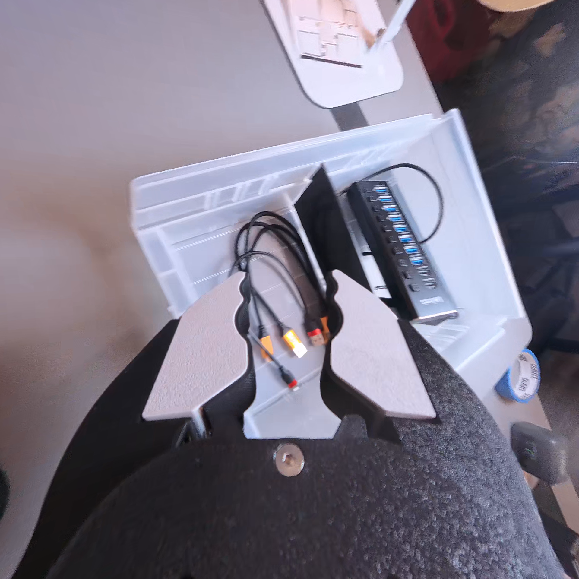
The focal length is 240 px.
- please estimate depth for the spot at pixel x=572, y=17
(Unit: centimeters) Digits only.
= 104
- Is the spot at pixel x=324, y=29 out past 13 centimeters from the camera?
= Yes.
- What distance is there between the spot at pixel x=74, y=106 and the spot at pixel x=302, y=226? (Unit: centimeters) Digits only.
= 22
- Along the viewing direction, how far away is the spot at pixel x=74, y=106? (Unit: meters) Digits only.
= 0.20
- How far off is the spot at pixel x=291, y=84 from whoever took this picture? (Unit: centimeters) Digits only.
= 28
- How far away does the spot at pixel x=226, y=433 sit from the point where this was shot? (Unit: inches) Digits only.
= 2
